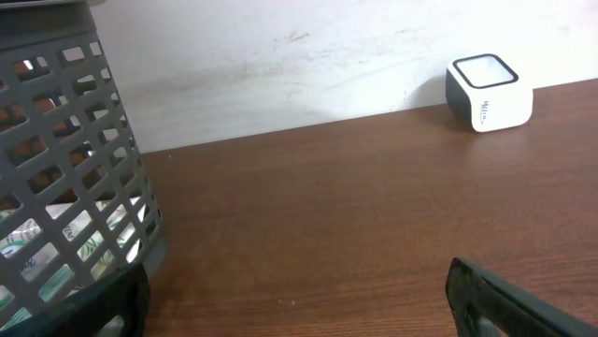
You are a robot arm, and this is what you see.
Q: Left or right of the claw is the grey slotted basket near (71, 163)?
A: Left, no doubt.
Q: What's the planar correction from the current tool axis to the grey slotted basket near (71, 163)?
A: Move 0.177 m to the left and 0.026 m down.
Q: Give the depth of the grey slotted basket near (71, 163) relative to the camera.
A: Its depth is about 0.233 m.
